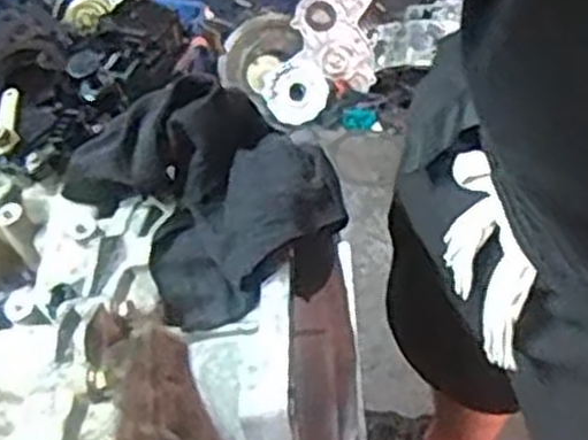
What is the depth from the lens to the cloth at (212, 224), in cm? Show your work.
Edge pixels: (105, 125), (256, 305)
True size across the view ~ 16.7 cm
Size in the image = sqrt((256 - 105)**2 + (305 - 125)**2) = 235 px
Focal length ~ 920 px
Depth = focal length * true size / size in the image = 920 * 16.7 / 235 = 65.4 cm
